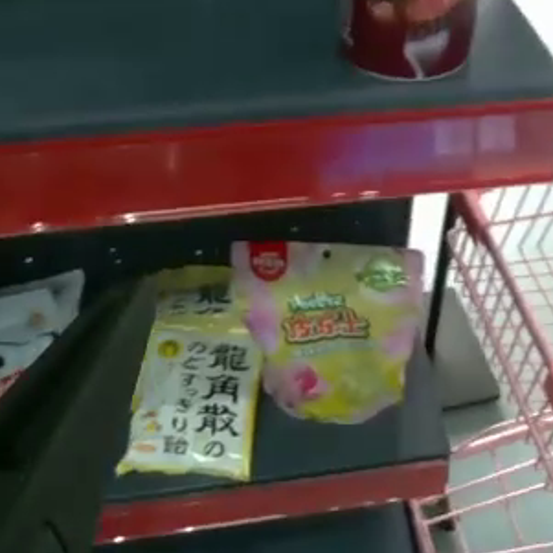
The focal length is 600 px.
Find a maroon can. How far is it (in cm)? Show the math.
Location: (408, 21)
Edge pixels: (344, 32), (473, 32)
Span in pixels = 473 - 344 = 129 px
Real span ≈ 5.8 cm
Depth = focal length * real span / span in pixels = 600 * 5.8 / 129 = 27.0 cm
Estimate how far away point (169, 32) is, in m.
0.318
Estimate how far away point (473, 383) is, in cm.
119.9
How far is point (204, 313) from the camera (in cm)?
68.8
